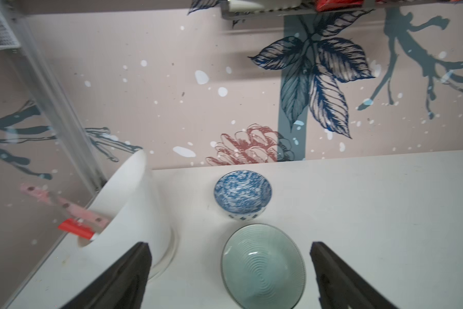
Question: how far forward must the claw go to be level with the bowl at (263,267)
Use centimeters. Number only.
Answer: 9.7

Question: The bowl — how much sideways and how much up or down to line up (centimeters)? Number only. Use signs: + is right and down.
Answer: +4.8, +17.6

